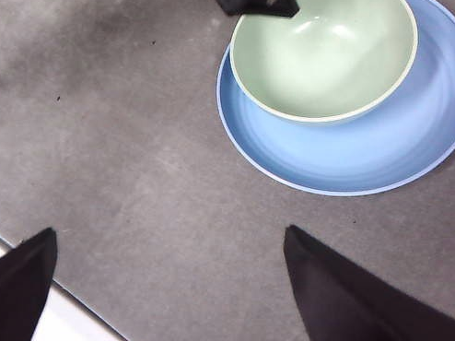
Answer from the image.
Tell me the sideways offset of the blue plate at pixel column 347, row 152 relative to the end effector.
right: 0.146 m

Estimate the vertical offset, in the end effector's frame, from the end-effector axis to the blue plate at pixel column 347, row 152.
down: 0.061 m

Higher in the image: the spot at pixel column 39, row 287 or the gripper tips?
the gripper tips

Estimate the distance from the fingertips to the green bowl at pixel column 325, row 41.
0.326 m

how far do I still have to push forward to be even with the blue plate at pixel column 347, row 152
0.213 m

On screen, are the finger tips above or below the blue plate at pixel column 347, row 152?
below

